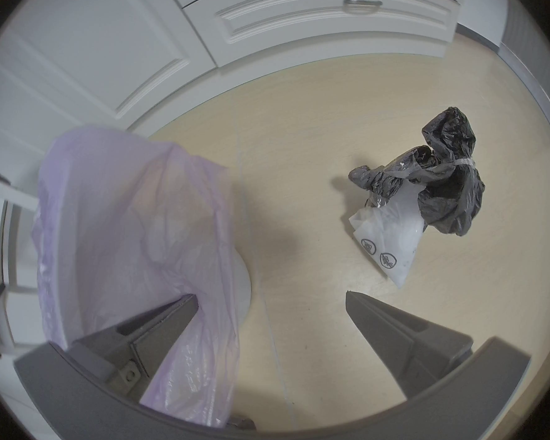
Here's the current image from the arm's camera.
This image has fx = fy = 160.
point-to-point distance the spot at pixel (286, 297)–the spot at pixel (348, 330) (centimetres) ... 11
the spot at pixel (348, 330) camera range (centimetres) ... 20
Distance (the spot at pixel (308, 278), the spot at pixel (157, 106)) (centimetres) ... 60
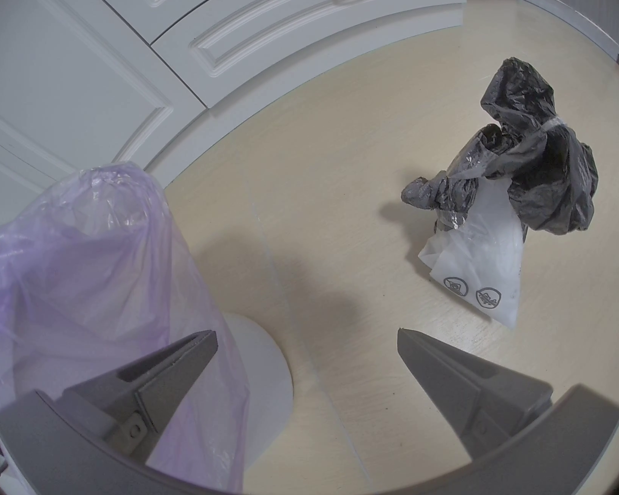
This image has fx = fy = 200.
point-to-point distance the spot at pixel (420, 167)–the spot at pixel (374, 166) (centimetres) ... 6
the spot at pixel (313, 241) camera range (centimetres) ... 25
Distance (the spot at pixel (335, 279), the spot at pixel (327, 212)) (centimetres) ... 9
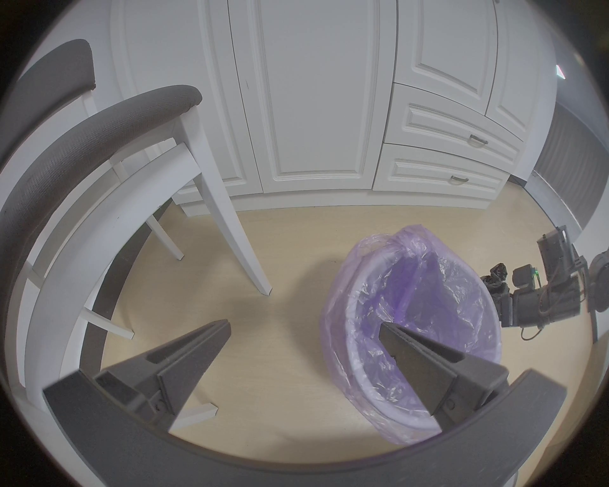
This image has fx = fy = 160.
point-to-point distance the spot at pixel (238, 227)–the spot at pixel (339, 199) (centimetres) ... 47
the spot at pixel (422, 134) camera range (centimetres) ... 39
Distance (the spot at pixel (250, 352), the spot at pixel (169, 334)) (centimetres) ... 26
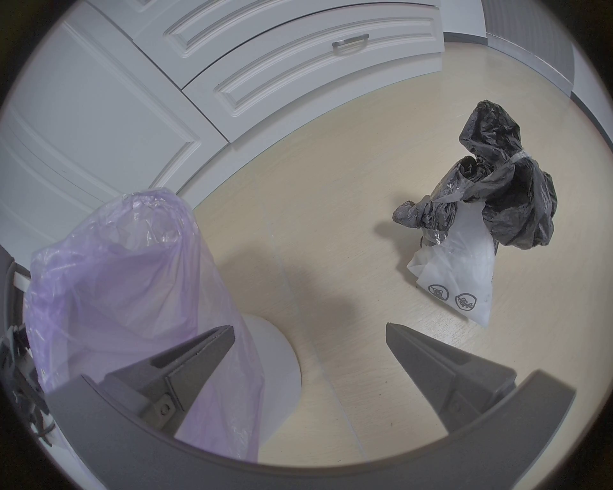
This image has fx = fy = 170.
point-to-point distance the spot at pixel (446, 196)–the spot at pixel (320, 344) (centimetres) ... 23
the spot at pixel (320, 344) camera range (centimetres) ... 21
Distance (the spot at pixel (443, 227), the spot at pixel (257, 160)) (centimetres) ... 45
